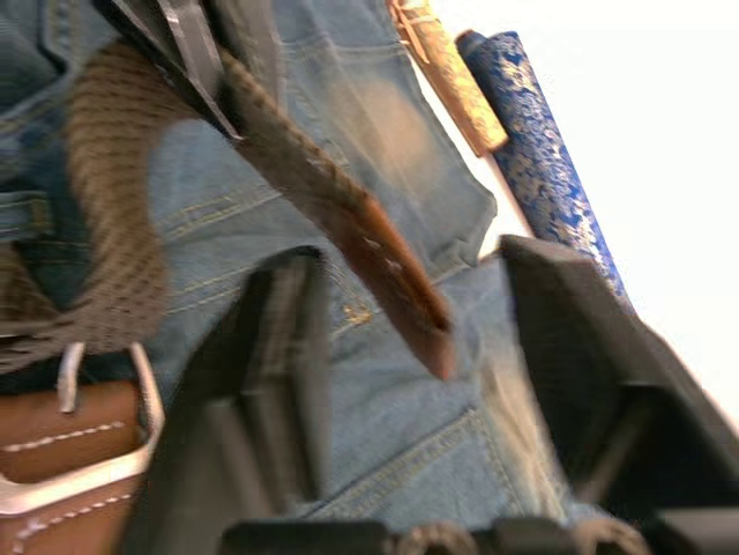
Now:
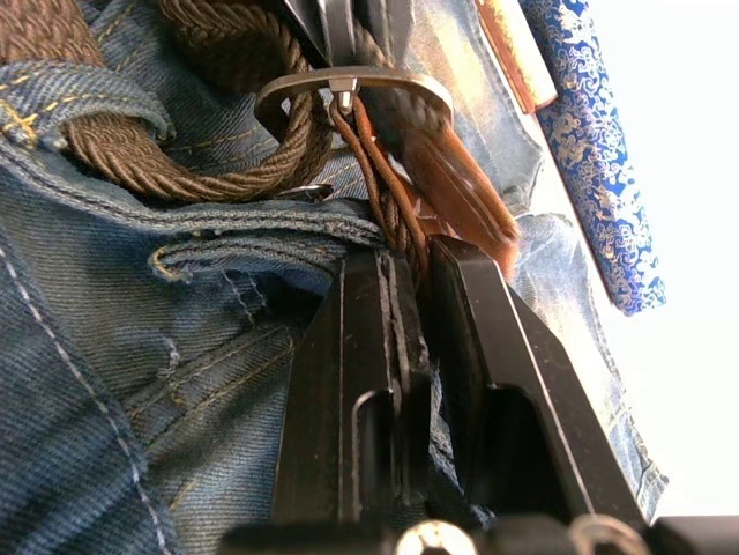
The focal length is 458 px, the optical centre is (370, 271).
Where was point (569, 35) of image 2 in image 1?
[511, 83]
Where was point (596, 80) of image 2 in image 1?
[541, 122]
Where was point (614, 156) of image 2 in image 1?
[567, 191]
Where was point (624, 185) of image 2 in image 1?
[579, 217]
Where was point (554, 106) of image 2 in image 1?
[508, 148]
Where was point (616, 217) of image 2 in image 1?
[576, 248]
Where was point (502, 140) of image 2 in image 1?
[449, 192]
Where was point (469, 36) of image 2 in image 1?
[410, 97]
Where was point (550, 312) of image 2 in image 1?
[501, 356]
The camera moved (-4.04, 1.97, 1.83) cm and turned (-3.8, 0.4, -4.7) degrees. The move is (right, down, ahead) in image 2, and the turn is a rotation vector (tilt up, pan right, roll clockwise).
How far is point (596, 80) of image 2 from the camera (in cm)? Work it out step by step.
Same point in image 1: (541, 122)
Lens distortion: small
With the camera's turn undone = (541, 122) rotated by (3.8, -0.4, 4.7) degrees = (554, 103)
Parallax in x = 554 - 596 = -42 px
Pixels from centre = 554 - 370 = 184 px
Depth = (focal length * move right - pixels from centre * move ahead) / parallax = (458 * (-4.04) - 184 * 1.83) / (-42) = (-1850.32 - 336.72) / (-42) = -2187.04 / (-42) = 52.1 cm
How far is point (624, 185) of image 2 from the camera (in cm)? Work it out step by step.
Same point in image 1: (579, 217)
Lens distortion: small
With the camera's turn undone = (579, 217) rotated by (3.8, -0.4, 4.7) degrees = (582, 204)
Parallax in x = 582 - 624 = -42 px
Pixels from centre = 582 - 370 = 212 px
Depth = (focal length * move right - pixels from centre * move ahead) / parallax = (458 * (-4.04) - 212 * 1.83) / (-42) = (-1850.32 - 387.96) / (-42) = -2238.28 / (-42) = 53.3 cm
